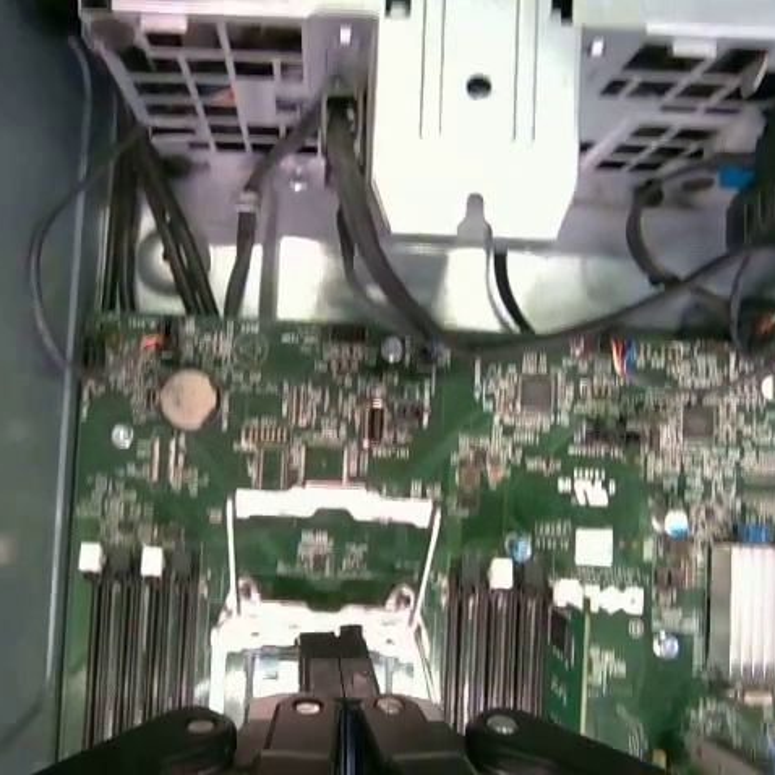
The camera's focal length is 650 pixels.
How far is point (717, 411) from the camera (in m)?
0.227
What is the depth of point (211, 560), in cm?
22.7
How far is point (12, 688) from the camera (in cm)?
19.2
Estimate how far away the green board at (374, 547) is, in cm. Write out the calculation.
Actual span ≈ 22.5 cm
Endpoints: (72, 534), (707, 562)
Apparent span = √((707 − 72)² + (562 − 534)²) = 636 px
Depth = focal length × actual span / apparent span = 650 × 22.5 / 636 = 23.0 cm
